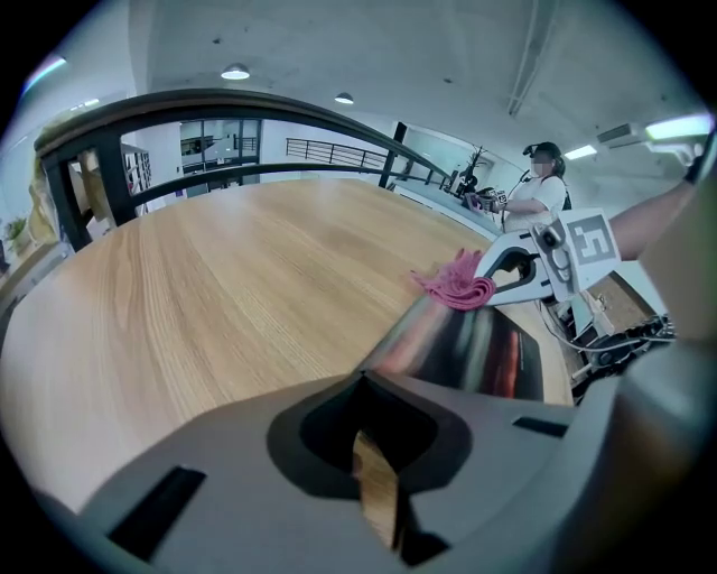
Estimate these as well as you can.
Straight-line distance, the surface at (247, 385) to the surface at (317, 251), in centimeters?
16.3 centimeters
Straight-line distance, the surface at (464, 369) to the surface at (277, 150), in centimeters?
705.2 centimeters
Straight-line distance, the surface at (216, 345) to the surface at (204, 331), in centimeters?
1.9 centimeters
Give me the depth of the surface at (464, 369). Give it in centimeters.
13.2 centimeters
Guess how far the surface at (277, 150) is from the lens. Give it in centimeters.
448.5 centimeters
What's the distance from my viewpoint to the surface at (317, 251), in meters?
0.208 meters
